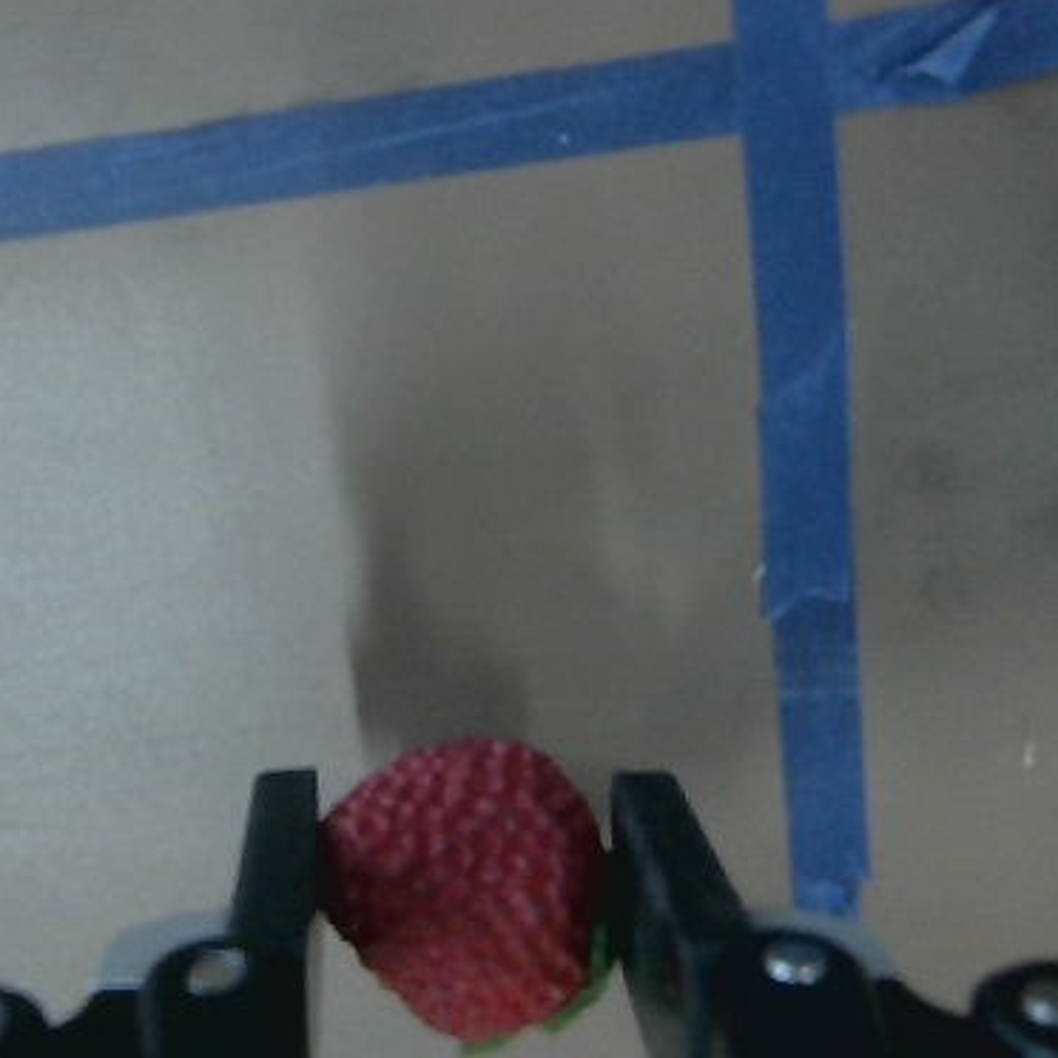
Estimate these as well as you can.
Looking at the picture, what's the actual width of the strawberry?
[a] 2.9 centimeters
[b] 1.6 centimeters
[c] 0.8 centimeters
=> a
